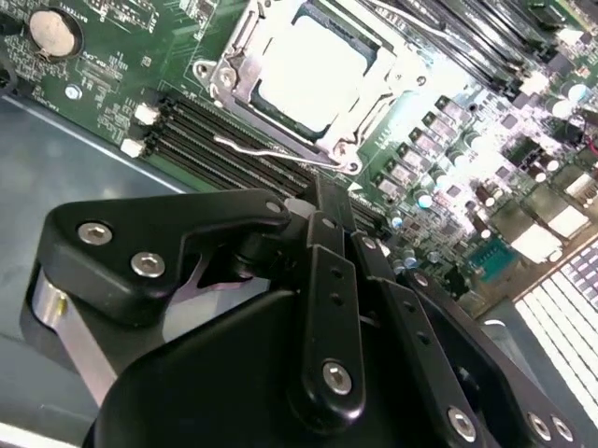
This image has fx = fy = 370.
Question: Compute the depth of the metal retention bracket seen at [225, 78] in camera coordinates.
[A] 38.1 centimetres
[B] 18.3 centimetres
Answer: [B]

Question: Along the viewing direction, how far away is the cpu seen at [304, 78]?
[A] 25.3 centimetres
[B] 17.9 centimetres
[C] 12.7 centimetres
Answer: [B]

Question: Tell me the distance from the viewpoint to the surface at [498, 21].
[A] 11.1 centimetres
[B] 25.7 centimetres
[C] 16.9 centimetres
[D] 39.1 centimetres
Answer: [C]

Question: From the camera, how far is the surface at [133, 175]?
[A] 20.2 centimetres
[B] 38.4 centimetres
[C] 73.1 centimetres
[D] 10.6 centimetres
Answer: [A]

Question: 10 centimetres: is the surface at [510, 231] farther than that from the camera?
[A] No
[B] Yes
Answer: [B]

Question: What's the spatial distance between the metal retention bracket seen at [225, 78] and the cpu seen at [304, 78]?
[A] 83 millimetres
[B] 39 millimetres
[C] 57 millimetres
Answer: [B]

